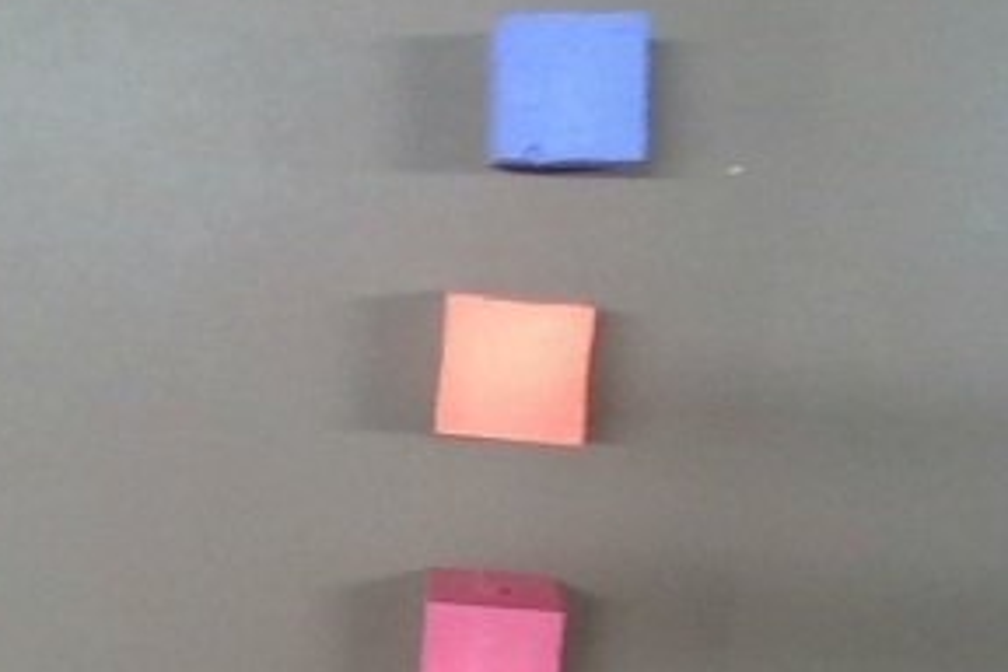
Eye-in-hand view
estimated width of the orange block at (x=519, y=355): 6.1cm.
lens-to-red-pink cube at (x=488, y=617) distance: 59.5cm.
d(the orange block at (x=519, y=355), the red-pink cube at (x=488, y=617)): 11.5cm.
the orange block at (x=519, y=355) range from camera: 57.5cm.
